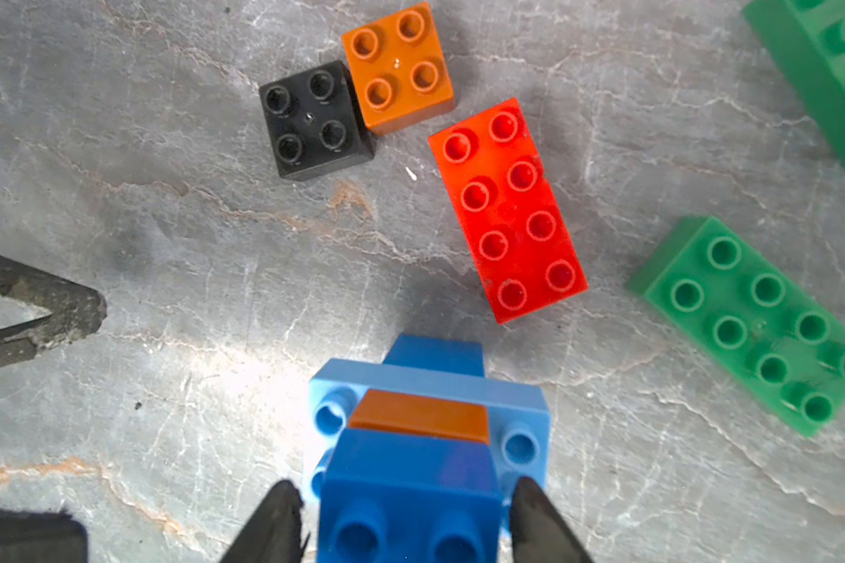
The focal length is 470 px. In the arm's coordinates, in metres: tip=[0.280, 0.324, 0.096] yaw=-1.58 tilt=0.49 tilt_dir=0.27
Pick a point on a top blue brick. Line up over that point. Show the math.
Top blue brick: at (408, 543)
Going straight down, the gripper lands at: (407, 501)
Error right in the image ≈ 0.002 m
Error up in the image ≈ 0.002 m
Image right, in the arm's axes = (cos(yaw), sin(yaw)) = (cos(-1.58), sin(-1.58)) = (-0.009, -1.000)
Image up, in the arm's axes = (-sin(yaw), cos(yaw)) = (1.000, -0.009)
Move = error right × image right + error up × image up = 0.002 × (-0.009, -1.000) + 0.002 × (1.000, -0.009) = (0.002, -0.002) m
Goal = tip + move = (0.280, 0.324) + (0.002, -0.002) = (0.282, 0.322) m
Length of the move = √(0.002² + (-0.002)²) = 0.003 m
Lined up already (within 0.02 m)? 0.003 < 0.02, so yes
